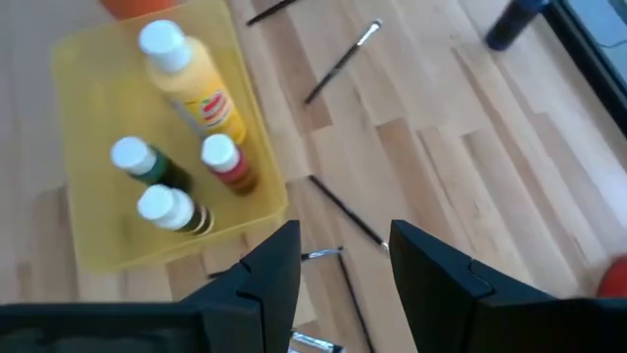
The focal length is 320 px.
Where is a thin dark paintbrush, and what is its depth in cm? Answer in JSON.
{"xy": [377, 24], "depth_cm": 42.2}
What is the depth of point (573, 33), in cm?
40.1
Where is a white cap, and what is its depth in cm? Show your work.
Location: (164, 45)
Opposite edges: (150, 58), (182, 31)
Span in the image = sqrt((182 - 150)^2 + (58 - 31)^2) = 42 px
True span: about 2.9 cm
Depth = focal length * true span / span in the image = 320 * 2.9 / 42 = 22.1 cm
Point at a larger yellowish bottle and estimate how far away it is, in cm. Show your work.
Location: (183, 74)
Opposite edges: (170, 97), (217, 72)
Span in the image = sqrt((217 - 170)^2 + (97 - 72)^2) = 53 px
True span: about 4.2 cm
Depth = focal length * true span / span in the image = 320 * 4.2 / 53 = 25.4 cm
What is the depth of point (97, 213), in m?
0.320
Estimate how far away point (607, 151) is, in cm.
37.4
